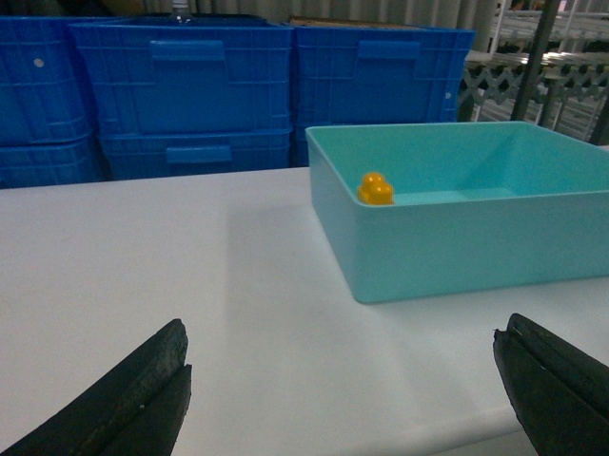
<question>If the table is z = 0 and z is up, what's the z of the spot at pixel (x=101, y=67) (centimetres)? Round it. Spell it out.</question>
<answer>Sixteen centimetres</answer>
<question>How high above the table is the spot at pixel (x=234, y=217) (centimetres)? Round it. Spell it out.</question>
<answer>Zero centimetres</answer>
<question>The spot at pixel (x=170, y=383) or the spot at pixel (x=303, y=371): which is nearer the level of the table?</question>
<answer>The spot at pixel (x=303, y=371)</answer>
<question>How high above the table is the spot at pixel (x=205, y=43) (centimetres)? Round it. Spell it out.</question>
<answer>Nineteen centimetres</answer>
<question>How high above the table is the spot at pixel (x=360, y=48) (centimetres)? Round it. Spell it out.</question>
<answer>Eighteen centimetres</answer>
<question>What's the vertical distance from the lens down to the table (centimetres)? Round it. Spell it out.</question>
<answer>Twenty-two centimetres</answer>
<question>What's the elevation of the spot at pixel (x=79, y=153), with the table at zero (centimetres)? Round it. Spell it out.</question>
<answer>Four centimetres</answer>
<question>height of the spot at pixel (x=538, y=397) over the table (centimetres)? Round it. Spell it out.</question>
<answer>Fifteen centimetres</answer>
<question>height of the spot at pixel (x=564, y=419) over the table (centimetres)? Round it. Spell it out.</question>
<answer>Fifteen centimetres</answer>
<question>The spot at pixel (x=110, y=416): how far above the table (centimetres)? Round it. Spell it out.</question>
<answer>Sixteen centimetres</answer>
